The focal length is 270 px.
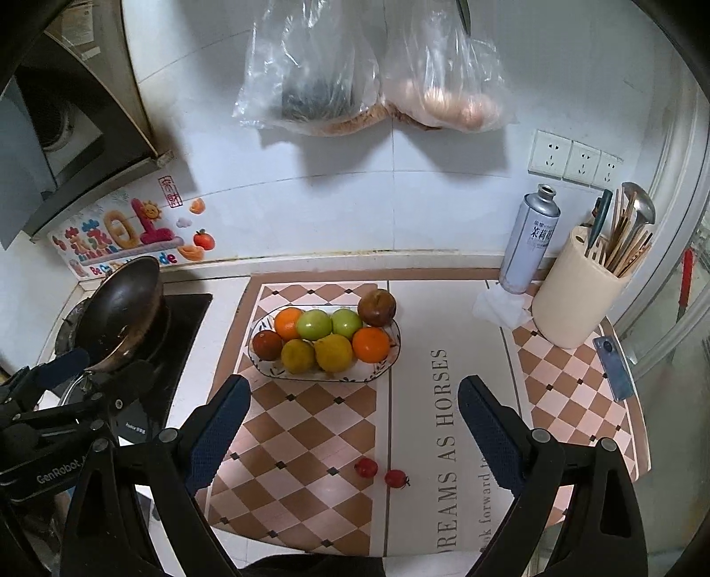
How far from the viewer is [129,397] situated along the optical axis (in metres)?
0.098

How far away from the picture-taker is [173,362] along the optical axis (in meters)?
0.482

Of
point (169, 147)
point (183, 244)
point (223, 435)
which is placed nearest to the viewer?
point (223, 435)

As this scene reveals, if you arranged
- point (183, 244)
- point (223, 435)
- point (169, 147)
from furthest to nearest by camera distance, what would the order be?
1. point (183, 244)
2. point (169, 147)
3. point (223, 435)

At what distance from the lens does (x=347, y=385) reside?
17.26 inches

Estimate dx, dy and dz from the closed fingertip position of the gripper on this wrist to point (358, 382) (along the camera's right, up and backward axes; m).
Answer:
(0.007, -0.087, -0.280)

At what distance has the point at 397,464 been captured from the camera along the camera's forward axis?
1.137ft

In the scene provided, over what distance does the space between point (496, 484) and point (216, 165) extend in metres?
0.717

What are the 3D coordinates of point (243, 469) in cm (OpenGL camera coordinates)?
(-17.4, -26.6, -35.0)

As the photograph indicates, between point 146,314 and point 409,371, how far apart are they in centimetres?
48.5

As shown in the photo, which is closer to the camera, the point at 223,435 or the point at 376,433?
the point at 223,435

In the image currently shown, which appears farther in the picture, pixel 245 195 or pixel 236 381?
pixel 245 195

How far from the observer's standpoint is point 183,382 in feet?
1.500

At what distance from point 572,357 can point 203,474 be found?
1.949ft

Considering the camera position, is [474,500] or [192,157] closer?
[474,500]

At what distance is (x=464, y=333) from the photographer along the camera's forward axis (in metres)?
0.478

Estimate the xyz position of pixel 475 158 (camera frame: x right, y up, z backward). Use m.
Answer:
(0.213, 0.249, -0.396)

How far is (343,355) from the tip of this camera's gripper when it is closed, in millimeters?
289

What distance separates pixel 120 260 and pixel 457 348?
933 millimetres

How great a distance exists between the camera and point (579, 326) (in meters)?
0.371

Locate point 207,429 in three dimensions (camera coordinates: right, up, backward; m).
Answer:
(-0.048, -0.042, -0.073)

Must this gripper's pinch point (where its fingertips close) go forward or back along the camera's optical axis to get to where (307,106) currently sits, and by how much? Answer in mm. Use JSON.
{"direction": "forward", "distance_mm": 131}

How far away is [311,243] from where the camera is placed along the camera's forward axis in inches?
22.52

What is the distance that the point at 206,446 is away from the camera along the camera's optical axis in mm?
71

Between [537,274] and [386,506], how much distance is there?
1.897 feet

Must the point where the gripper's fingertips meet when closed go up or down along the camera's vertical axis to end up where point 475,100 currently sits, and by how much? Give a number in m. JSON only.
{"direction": "up", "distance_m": 0.285}

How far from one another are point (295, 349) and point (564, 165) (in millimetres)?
600
